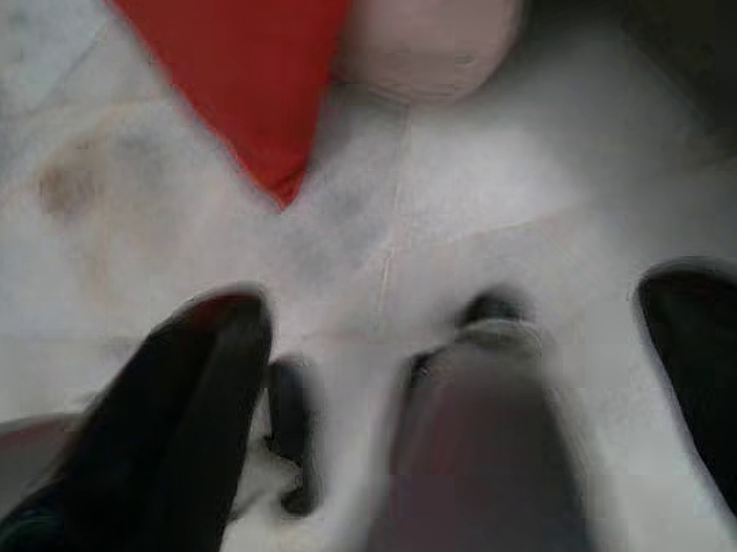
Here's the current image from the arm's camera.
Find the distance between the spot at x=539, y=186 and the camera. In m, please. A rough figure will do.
Around 0.62 m
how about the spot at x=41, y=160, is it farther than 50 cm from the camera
Yep
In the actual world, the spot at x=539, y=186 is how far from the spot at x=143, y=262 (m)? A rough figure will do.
Around 0.51 m
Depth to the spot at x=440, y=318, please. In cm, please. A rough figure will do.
Around 64 cm
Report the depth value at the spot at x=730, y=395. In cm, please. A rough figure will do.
Around 8 cm
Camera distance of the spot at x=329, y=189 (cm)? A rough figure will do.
Around 66 cm
